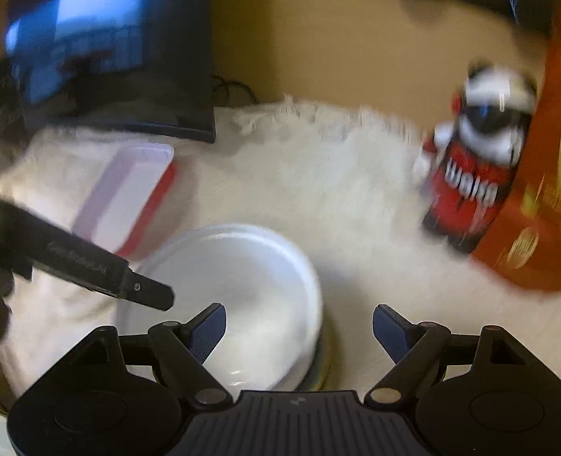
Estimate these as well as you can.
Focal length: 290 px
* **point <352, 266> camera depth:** 35.3cm.
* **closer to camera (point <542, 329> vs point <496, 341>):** Point <496, 341>.
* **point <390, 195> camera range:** 39.3cm.
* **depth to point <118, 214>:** 38.8cm.
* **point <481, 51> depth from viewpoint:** 25.7cm.
